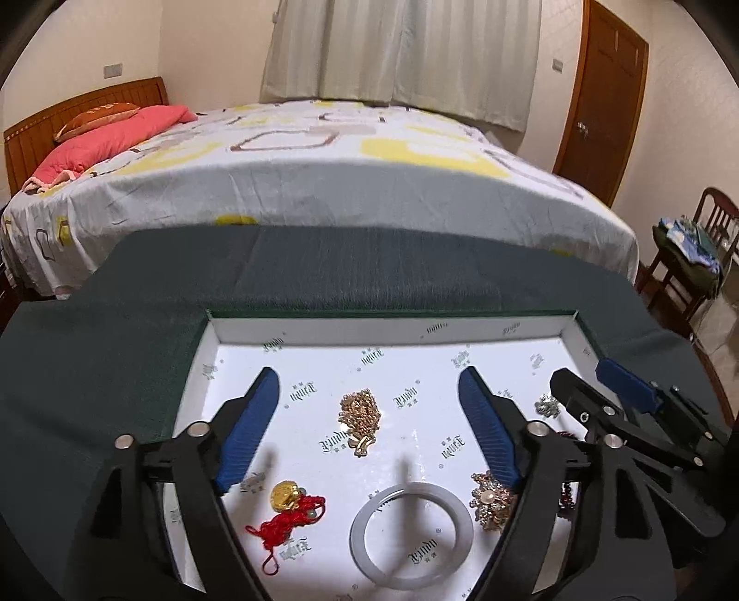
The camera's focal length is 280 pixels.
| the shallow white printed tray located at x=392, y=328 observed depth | 8 inches |
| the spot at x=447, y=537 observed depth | 5 inches |
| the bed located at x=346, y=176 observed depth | 15 inches |
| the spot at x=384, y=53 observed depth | 45 inches |
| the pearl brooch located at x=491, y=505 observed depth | 5 inches |
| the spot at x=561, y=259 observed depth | 16 inches |
